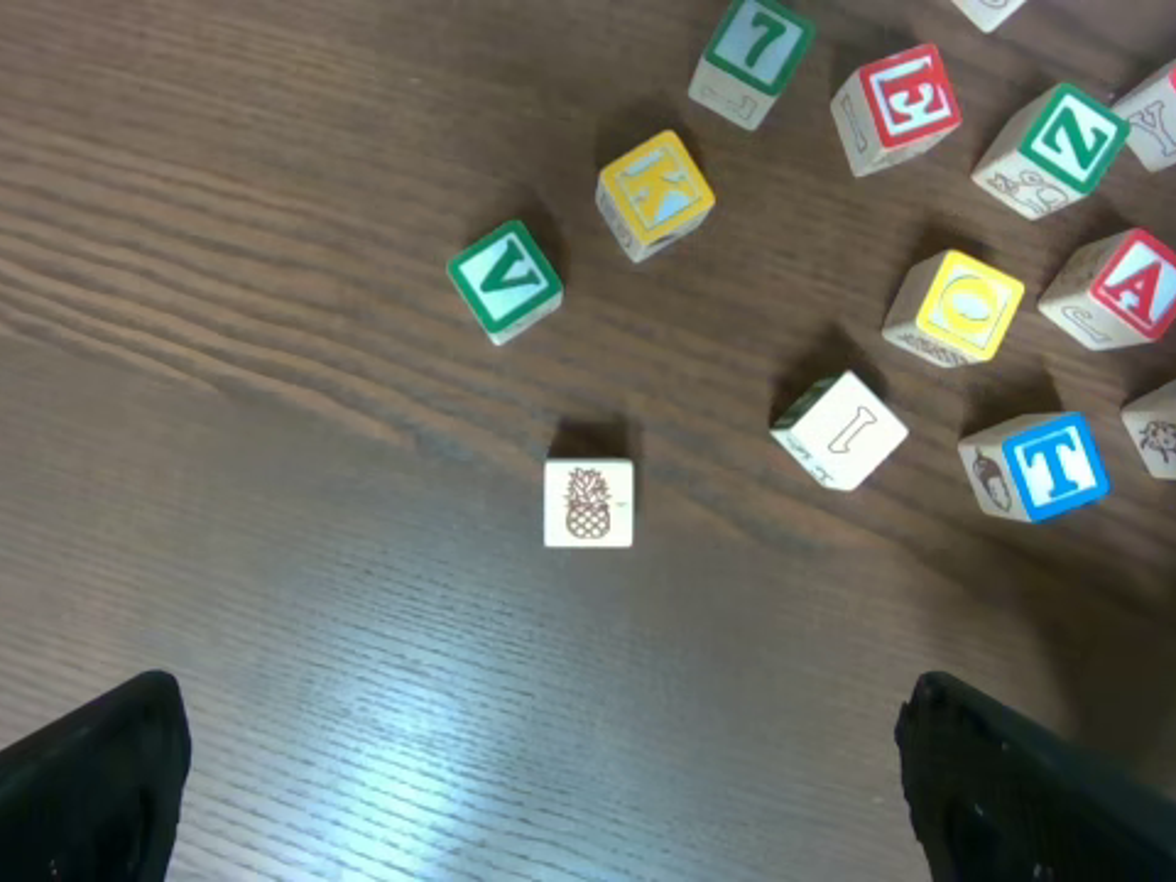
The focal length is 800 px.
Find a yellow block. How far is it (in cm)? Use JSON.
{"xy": [976, 295], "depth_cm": 27.0}
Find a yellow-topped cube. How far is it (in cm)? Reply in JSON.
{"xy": [655, 194], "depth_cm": 27.2}
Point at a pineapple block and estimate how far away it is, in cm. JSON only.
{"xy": [589, 486], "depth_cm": 27.2}
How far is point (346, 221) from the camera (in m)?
0.304
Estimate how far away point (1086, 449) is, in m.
0.270
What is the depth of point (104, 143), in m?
0.306
